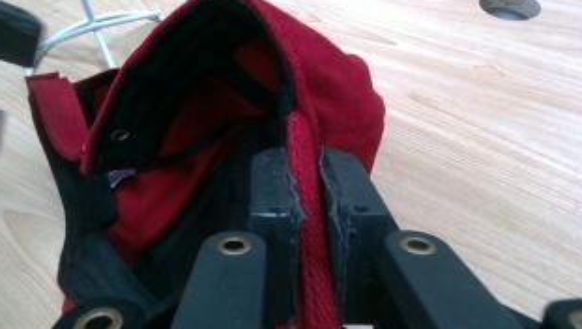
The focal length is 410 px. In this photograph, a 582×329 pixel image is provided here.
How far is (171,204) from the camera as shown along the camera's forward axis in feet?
0.740

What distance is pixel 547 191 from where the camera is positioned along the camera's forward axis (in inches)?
9.66

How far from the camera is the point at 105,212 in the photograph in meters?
0.225

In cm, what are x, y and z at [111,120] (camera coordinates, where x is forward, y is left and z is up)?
(18.2, 8.3, 2.0)

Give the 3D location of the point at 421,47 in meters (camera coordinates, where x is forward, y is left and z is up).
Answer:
(0.335, -0.106, 0.095)

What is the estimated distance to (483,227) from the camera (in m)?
0.232

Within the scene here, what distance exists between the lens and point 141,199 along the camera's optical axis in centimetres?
22.6

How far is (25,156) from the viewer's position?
10.83 inches

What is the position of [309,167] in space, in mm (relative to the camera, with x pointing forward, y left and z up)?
(96, -4, -1)

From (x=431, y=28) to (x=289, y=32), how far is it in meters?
0.266

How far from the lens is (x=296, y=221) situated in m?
0.083

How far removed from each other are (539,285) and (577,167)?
0.290ft

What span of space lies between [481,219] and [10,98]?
0.355 m

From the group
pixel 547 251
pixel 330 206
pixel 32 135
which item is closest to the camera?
pixel 330 206

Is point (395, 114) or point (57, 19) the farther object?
point (57, 19)

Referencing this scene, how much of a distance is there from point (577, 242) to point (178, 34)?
0.744 feet

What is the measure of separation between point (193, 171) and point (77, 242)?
73 mm

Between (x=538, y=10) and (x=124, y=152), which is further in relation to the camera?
(x=538, y=10)

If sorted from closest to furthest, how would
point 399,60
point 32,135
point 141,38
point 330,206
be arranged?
point 330,206, point 32,135, point 399,60, point 141,38

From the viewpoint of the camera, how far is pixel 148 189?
0.743ft

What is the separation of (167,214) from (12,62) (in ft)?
0.347

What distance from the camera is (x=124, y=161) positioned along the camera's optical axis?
0.205 meters

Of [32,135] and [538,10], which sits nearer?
[32,135]
